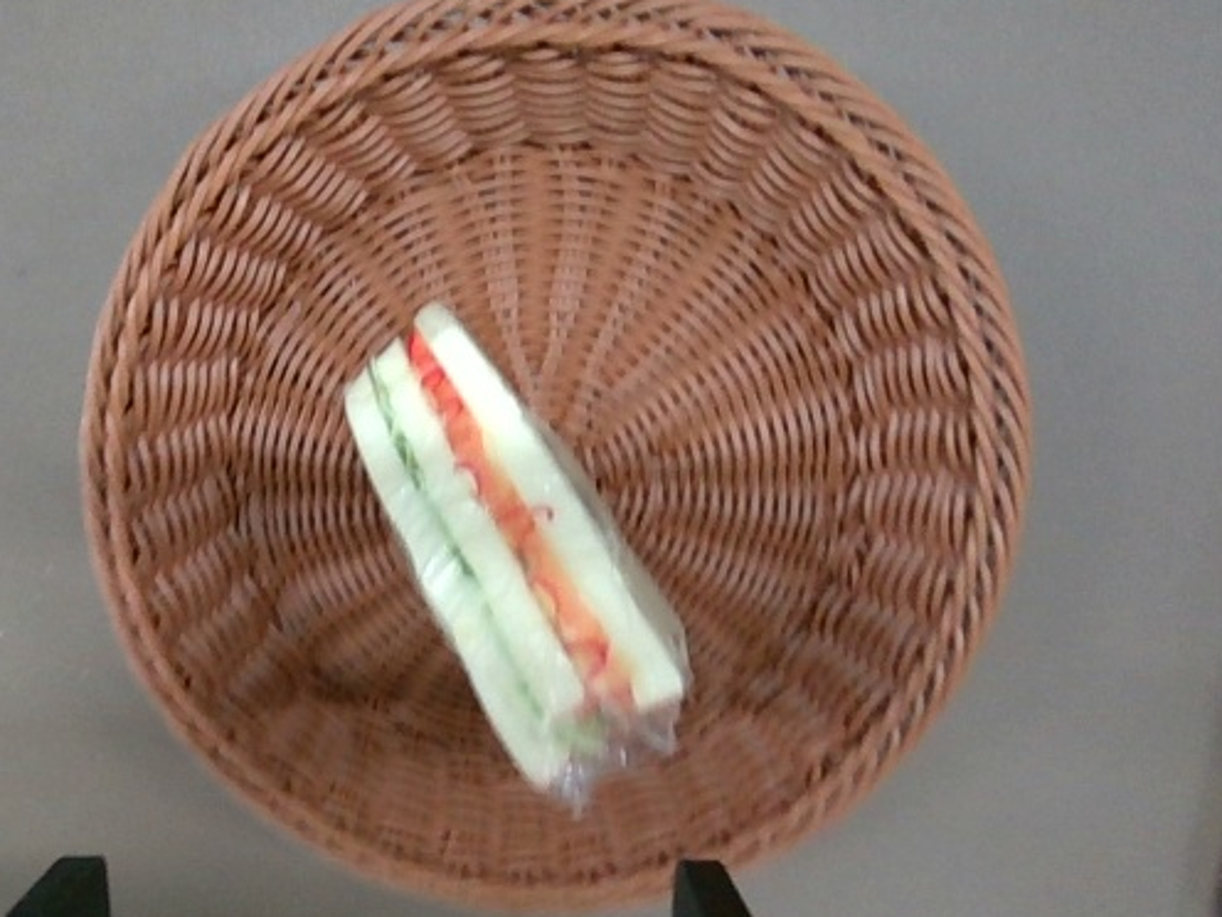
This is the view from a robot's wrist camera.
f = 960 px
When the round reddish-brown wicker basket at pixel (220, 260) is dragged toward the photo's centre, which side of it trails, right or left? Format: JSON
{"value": "left"}

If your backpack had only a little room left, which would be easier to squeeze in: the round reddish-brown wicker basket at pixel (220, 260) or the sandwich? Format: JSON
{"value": "the sandwich"}

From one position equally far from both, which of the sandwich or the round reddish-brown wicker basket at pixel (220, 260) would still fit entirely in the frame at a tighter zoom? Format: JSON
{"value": "the sandwich"}

